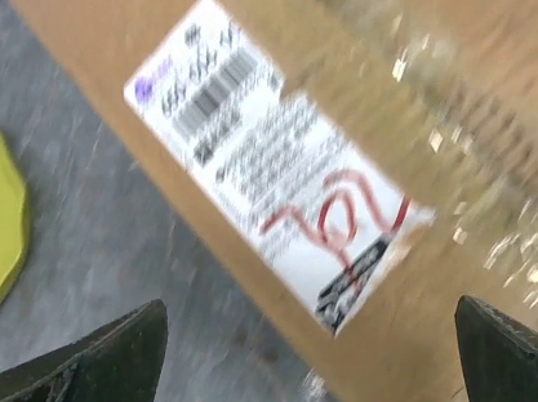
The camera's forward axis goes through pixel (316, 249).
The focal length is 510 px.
position of the white label wrt camera, x forward, y left, z up, units millimeters?
Answer:
182, 7, 22
